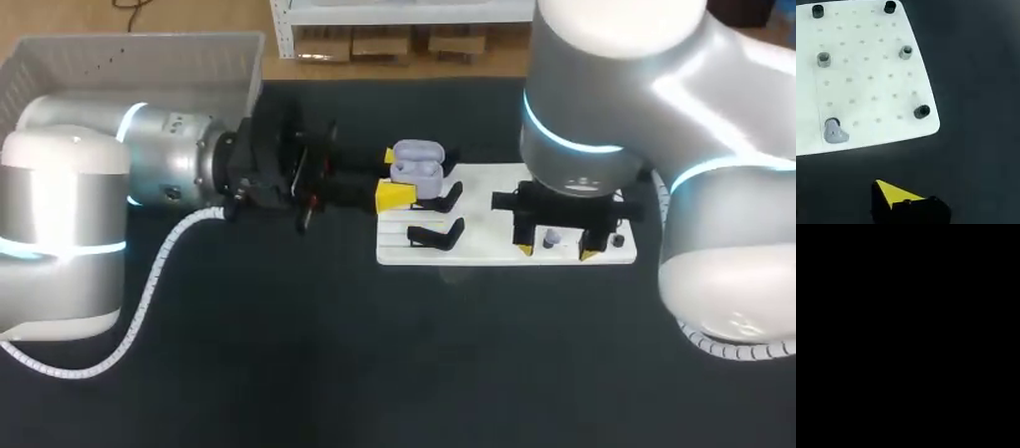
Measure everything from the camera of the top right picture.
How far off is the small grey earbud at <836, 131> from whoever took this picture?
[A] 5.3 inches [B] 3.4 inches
[A] 5.3 inches

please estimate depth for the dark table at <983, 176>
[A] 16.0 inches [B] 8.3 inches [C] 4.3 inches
[B] 8.3 inches

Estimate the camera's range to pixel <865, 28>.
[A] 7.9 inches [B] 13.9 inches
[A] 7.9 inches

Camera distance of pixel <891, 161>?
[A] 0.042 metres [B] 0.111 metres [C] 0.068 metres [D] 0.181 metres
[D] 0.181 metres

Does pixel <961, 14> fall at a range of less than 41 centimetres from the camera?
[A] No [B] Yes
[B] Yes

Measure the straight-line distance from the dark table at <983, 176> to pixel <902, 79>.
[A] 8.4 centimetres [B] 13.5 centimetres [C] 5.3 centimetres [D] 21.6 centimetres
[B] 13.5 centimetres

